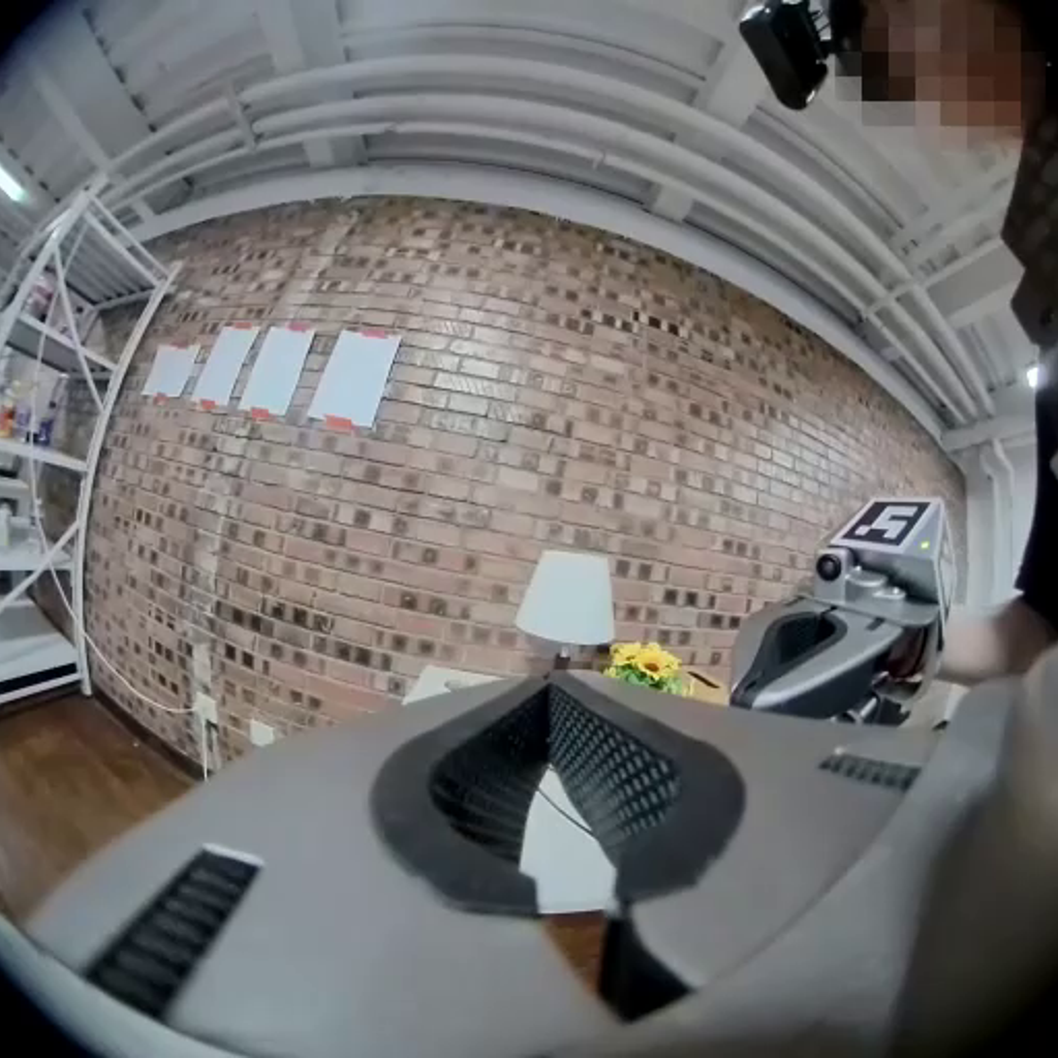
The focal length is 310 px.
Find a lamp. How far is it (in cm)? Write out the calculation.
Pixel: (571, 602)
Edges: (564, 550), (564, 645)
Span in the image = 645 − 550 = 95 px
True span ≈ 18.5 cm
Depth = focal length × true span / span in the image = 310 × 18.5 / 95 = 60.4 cm
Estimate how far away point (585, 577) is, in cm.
60.2
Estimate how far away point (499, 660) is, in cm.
78.7
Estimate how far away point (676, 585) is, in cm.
87.1
